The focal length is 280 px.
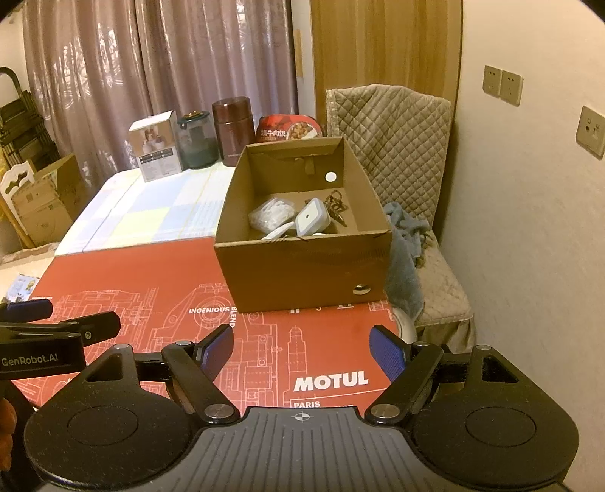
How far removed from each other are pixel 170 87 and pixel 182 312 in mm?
1529

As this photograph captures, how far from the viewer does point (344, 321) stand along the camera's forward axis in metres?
0.387

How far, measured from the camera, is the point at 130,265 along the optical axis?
19.99 inches

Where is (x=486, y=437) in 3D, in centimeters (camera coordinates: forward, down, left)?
(4.1, 3.7, -3.9)

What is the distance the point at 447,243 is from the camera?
1.043 metres

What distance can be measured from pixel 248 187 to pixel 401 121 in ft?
1.801

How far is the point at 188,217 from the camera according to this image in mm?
608

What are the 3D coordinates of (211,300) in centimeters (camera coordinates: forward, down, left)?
(43.2, 6.1, 14.2)

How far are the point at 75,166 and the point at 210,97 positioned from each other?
87.5 cm

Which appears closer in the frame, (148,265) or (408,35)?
(148,265)

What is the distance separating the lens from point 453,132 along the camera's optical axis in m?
0.850

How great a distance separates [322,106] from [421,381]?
0.884m

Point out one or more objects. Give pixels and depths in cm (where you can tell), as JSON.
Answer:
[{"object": "dark keychain", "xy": [337, 206], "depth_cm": 57.8}, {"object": "square white-and-grey gadget", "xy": [311, 218], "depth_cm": 49.0}, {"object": "red printed board", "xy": [151, 273], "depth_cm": 48.7}, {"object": "clear plastic case", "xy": [270, 212]}, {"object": "open cardboard box", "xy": [303, 273], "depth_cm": 35.5}]

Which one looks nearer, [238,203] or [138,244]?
[238,203]

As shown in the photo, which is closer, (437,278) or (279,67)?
(437,278)

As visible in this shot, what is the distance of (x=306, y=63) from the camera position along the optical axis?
0.818 metres

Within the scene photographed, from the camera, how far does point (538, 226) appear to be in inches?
21.01

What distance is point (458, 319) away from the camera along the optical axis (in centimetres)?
74.7
